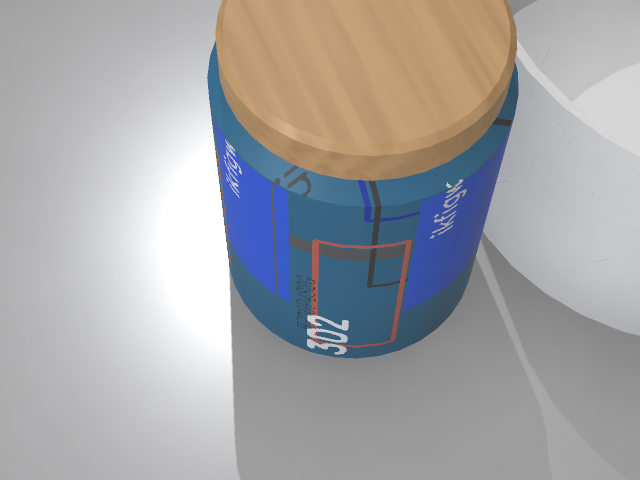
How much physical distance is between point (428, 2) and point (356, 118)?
1.65 inches

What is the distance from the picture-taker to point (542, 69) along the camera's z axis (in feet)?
1.405

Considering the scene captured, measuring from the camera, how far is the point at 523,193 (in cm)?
35.4

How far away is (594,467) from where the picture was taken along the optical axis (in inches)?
13.94

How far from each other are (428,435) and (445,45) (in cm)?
13.5

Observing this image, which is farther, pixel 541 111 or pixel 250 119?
pixel 541 111

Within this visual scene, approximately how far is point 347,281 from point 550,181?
0.230 ft

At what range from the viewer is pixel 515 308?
38.2 cm

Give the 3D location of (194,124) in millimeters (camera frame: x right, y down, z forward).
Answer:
(-47, -43, 418)

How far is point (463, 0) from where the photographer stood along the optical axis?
0.292m

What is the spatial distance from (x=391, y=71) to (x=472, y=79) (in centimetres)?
2.0

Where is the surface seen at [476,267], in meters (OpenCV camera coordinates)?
(0.054, 0.010, 0.389)

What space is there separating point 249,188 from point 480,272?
0.118 m

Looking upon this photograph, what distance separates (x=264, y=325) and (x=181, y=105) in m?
0.101

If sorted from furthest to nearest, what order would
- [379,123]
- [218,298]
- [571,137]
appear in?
[218,298]
[571,137]
[379,123]

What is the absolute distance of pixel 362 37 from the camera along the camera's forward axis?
0.935 feet

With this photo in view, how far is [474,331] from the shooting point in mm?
377

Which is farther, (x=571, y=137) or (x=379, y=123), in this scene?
(x=571, y=137)

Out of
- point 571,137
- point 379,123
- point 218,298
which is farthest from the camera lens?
point 218,298

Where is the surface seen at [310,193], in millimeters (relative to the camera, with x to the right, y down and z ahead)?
(-2, -12, 284)

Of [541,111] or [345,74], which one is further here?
[541,111]

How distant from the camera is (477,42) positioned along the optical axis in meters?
0.285

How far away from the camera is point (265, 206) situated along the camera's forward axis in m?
0.300
